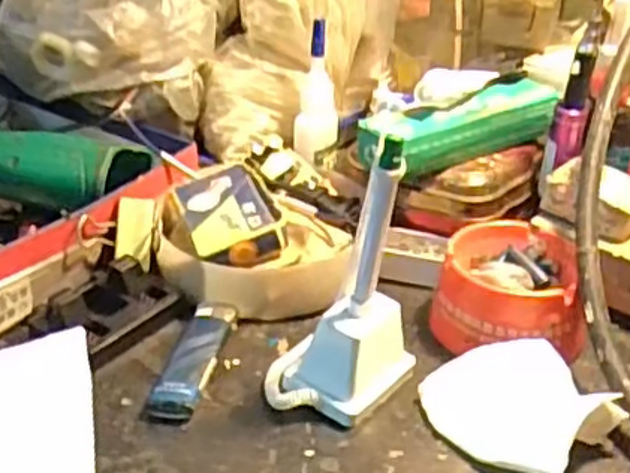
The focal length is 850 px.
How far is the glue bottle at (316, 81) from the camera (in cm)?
55.7
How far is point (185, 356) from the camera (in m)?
0.421
